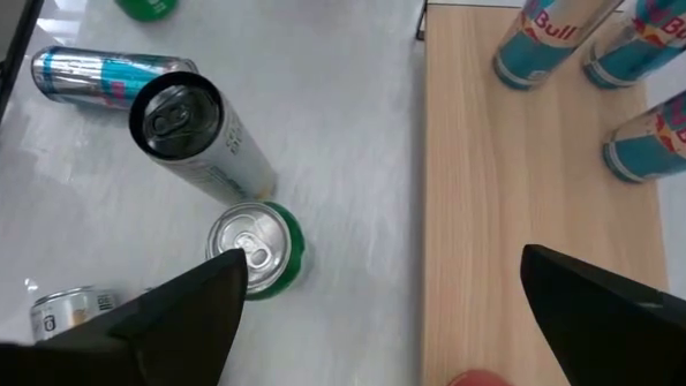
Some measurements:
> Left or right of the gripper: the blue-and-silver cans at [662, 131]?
right
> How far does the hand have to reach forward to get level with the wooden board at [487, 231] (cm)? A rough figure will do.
about 19 centimeters
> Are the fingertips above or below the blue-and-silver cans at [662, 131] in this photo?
below
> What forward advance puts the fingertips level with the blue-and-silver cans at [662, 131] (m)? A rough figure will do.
about 0.16 meters
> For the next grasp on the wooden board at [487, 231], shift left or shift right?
right
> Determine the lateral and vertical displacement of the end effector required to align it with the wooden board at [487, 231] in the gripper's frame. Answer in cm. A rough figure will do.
right 10 centimeters, then down 7 centimeters
